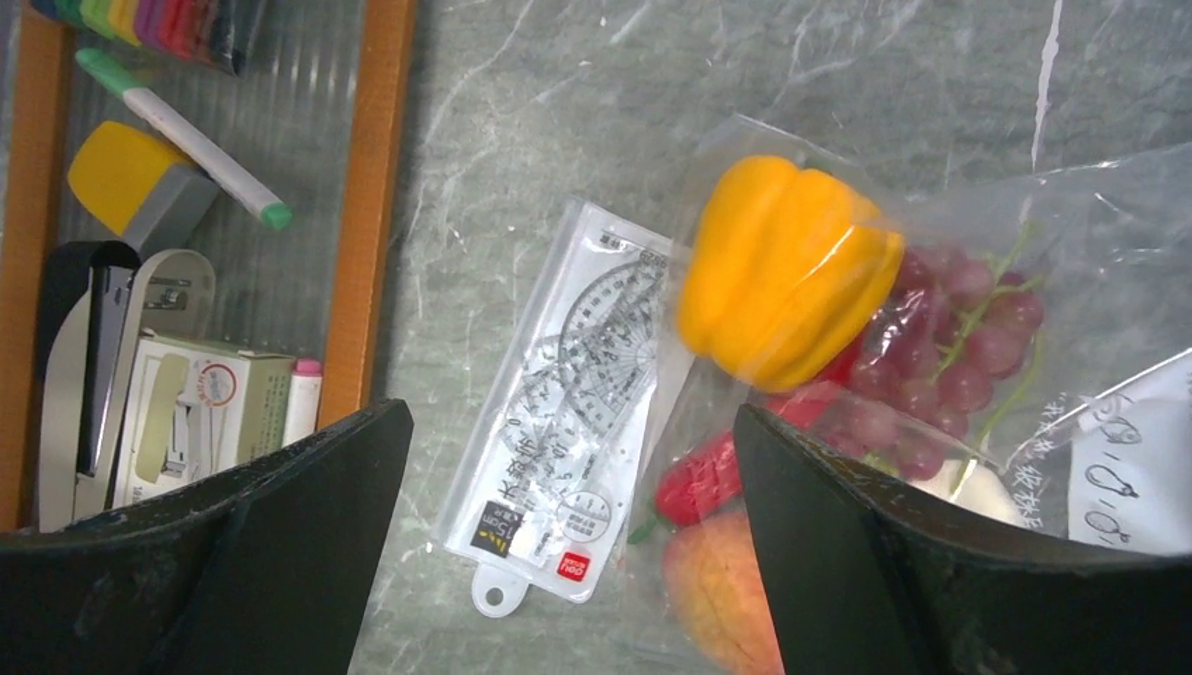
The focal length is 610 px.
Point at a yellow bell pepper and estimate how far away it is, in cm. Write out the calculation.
Location: (792, 273)
Edges: (731, 374), (834, 179)
Apparent size = √((834 - 731)² + (374 - 179)²) = 221 px
True size ≈ 7.7 cm
Distance = focal length · true size / apparent size = 610 · 7.7 / 221 = 21.3 cm
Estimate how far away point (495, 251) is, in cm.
28.8
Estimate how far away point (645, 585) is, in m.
0.286
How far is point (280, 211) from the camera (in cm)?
27.1
